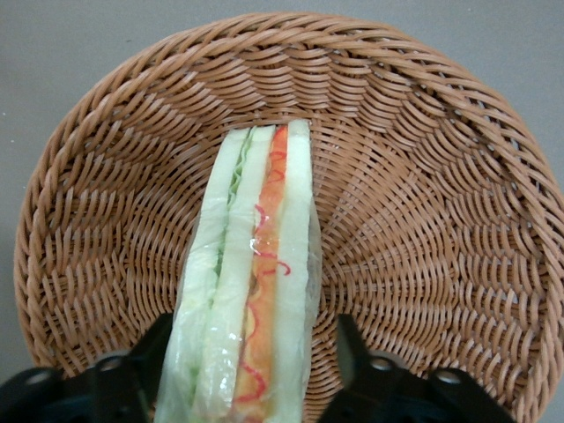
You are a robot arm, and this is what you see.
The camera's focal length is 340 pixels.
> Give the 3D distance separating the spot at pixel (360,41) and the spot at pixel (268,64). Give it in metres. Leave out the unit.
0.045
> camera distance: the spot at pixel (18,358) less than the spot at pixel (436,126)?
no
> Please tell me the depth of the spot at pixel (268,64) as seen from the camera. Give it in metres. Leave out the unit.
0.168
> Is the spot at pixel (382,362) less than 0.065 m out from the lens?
no
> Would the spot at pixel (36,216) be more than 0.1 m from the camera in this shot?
yes
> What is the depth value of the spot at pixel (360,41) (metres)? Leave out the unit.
0.149
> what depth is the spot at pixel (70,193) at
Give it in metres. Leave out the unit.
0.182
